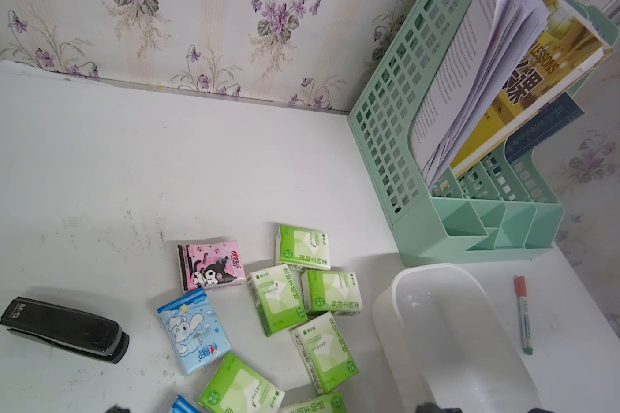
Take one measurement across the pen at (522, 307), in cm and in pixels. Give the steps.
True span ≈ 13.9 cm
Opposite edges: (519, 276), (527, 354)
Span in the image = sqrt((527 - 519)^2 + (354 - 276)^2) = 78 px
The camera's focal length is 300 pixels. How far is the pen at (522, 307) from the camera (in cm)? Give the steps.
Depth = focal length * true span / span in the image = 300 * 13.9 / 78 = 53.5 cm
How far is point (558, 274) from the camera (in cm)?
60.2
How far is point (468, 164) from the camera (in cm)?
51.4
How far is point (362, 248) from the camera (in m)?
0.47
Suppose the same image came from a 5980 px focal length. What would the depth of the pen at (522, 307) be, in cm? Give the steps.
Depth = focal length * true span / span in the image = 5980 * 13.9 / 78 = 1065.7 cm
